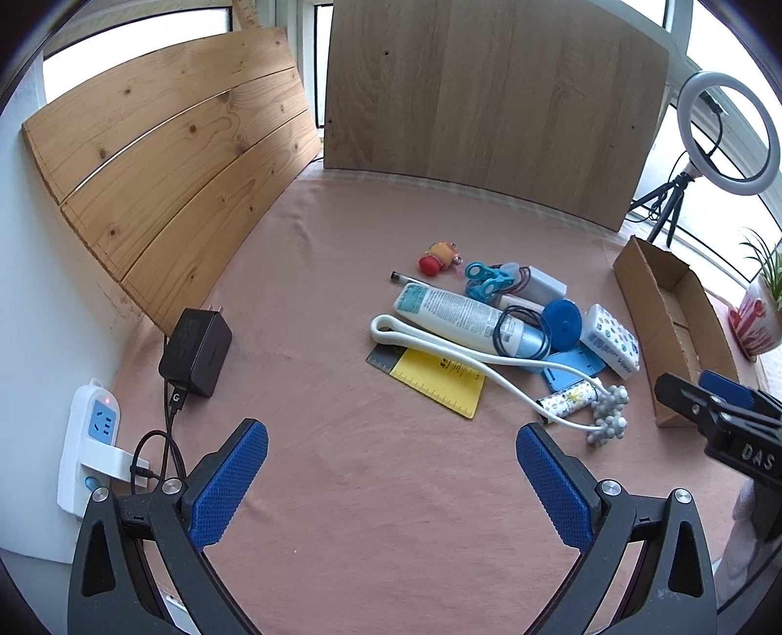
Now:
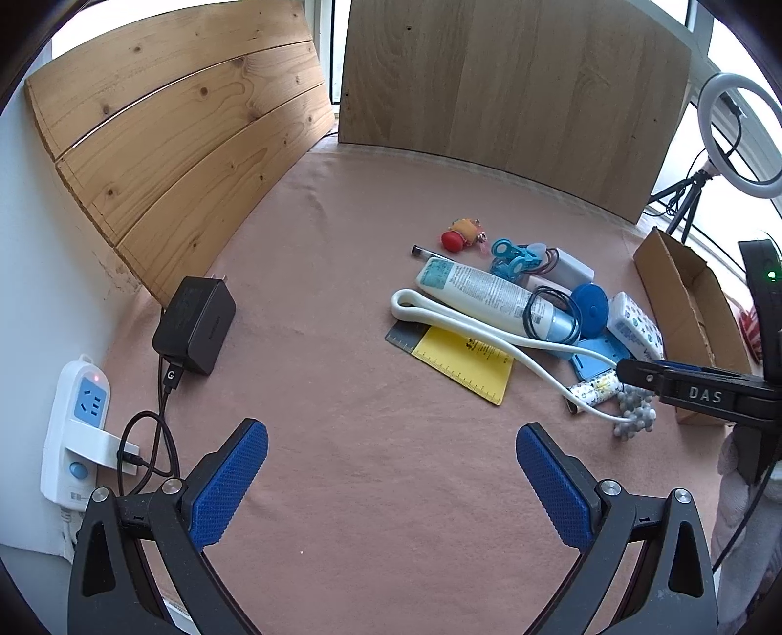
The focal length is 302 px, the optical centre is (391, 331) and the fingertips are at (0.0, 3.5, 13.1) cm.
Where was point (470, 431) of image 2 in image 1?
[443, 442]
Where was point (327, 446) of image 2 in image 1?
[313, 459]
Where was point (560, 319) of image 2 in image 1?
[530, 336]
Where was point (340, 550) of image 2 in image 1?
[326, 550]
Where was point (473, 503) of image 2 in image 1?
[447, 507]
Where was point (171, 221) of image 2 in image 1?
[170, 256]
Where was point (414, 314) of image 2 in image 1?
[391, 337]
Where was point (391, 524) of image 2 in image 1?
[371, 527]
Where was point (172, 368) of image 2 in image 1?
[177, 391]
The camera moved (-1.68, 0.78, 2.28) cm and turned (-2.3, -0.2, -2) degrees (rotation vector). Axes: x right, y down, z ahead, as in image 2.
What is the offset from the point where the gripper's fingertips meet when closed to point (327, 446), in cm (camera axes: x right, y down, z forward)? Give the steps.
Same point in image 1: (313, 459)
Lens distortion: too large to triangulate
Depth by eye ≈ 17.7 cm
Right of the camera ≈ -4.0 cm
Down from the camera ≈ 7.3 cm
Offset = (right, down, depth) − fingertips = (-4.0, 7.3, 17.7) − (0.0, 3.5, 13.1) = (-4.0, 3.8, 4.6) cm
Between the fingers? no
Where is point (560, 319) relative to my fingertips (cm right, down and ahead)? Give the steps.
Same point in image 1: (530, 336)
Lens distortion: too large to triangulate
Depth by eye ≈ 20.8 cm
Right of the camera ≈ 13.1 cm
Down from the camera ≈ -0.9 cm
Offset = (right, down, depth) − fingertips = (13.1, -0.9, 20.8) − (0.0, 3.5, 13.1) = (13.1, -4.4, 7.7) cm
Between the fingers? no
